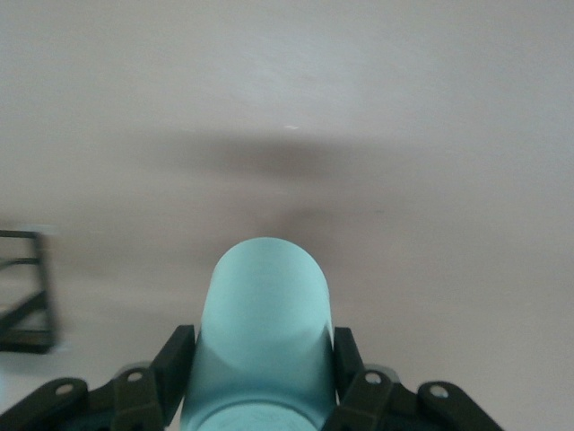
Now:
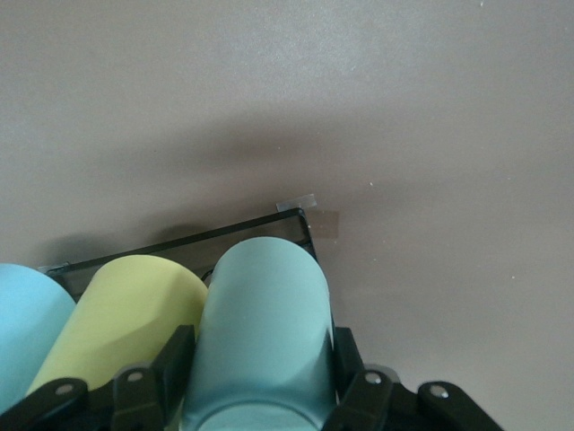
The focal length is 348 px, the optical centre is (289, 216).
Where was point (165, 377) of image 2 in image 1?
on the gripper
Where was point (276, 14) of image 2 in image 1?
[32, 90]
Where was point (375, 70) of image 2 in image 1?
[103, 153]
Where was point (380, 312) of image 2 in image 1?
[92, 337]
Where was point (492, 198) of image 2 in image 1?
[187, 275]
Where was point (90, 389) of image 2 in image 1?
on the gripper
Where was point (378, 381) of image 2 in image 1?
on the gripper
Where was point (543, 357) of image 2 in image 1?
hidden
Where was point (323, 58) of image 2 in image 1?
[65, 133]
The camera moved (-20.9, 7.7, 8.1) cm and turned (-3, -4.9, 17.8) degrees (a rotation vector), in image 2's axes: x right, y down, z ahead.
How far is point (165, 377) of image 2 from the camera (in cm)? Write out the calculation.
Match in image 1: it moves with the camera, so can't triangulate
Depth ≈ 11.9 cm
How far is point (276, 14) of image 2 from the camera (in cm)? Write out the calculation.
Match in image 1: (32, 90)
Lens distortion: small
Without the rotation = (32, 90) rotated by (3, 4.9, -17.8) degrees = (45, 155)
Shift in x = 45 − 276 = -231 px
Pixels from centre = 45 − 289 = -244 px
Depth = (focal length × move right − pixels from centre × move ahead) / shift = (348 × (-20.9) − (-244) × 8.1) / (-231) = (-7273.2 − (-1976.4)) / (-231) = -5296.8 / (-231) = 22.9 cm
